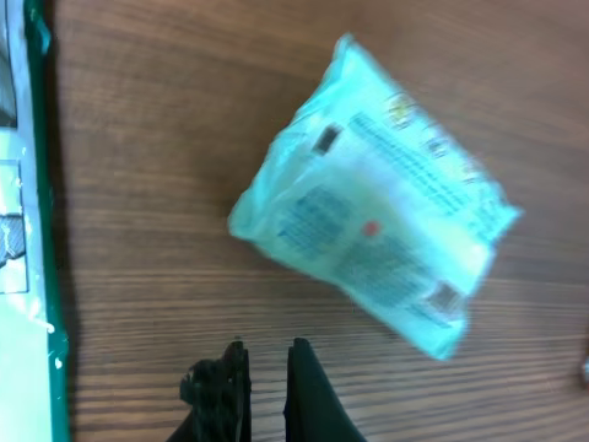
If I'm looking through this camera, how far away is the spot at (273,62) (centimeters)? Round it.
15 cm
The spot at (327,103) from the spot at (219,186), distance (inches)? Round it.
2 in
